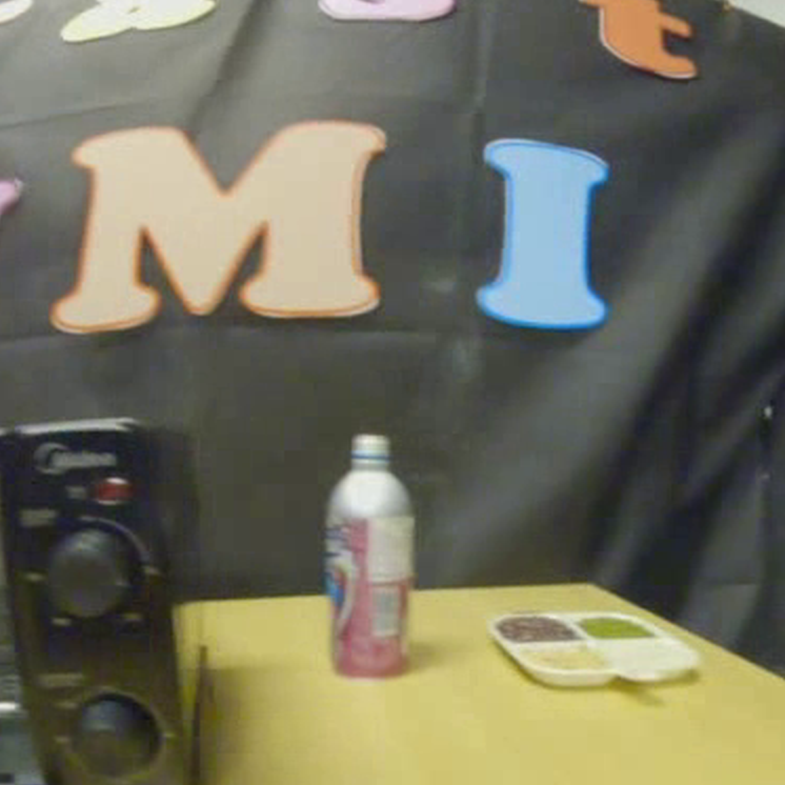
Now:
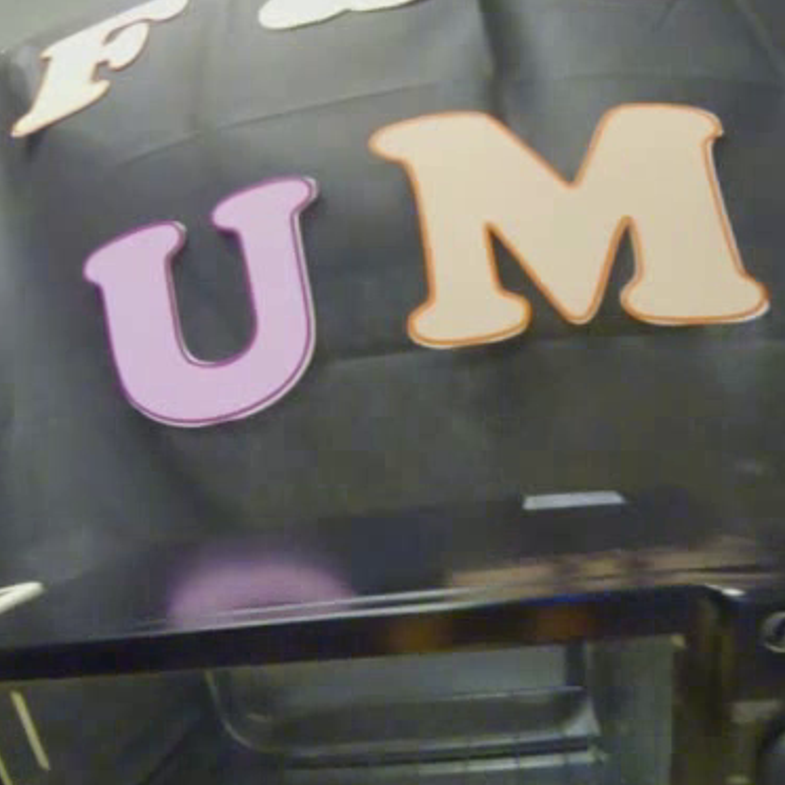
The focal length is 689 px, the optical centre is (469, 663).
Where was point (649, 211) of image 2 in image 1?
[287, 216]
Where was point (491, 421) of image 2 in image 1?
[113, 400]
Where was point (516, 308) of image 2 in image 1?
[147, 299]
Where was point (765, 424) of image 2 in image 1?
[350, 406]
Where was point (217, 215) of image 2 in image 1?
out of view
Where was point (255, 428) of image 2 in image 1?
out of view
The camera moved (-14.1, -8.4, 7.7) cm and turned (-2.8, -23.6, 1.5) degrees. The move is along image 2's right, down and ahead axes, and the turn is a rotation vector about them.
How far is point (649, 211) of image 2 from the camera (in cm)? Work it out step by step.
Match in image 1: (287, 216)
Lens distortion: too large to triangulate
Depth by eye ≈ 49.5 cm
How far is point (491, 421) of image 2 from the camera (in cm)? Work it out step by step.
Match in image 1: (113, 400)
Lens distortion: too large to triangulate
Depth by eye ≈ 61.8 cm
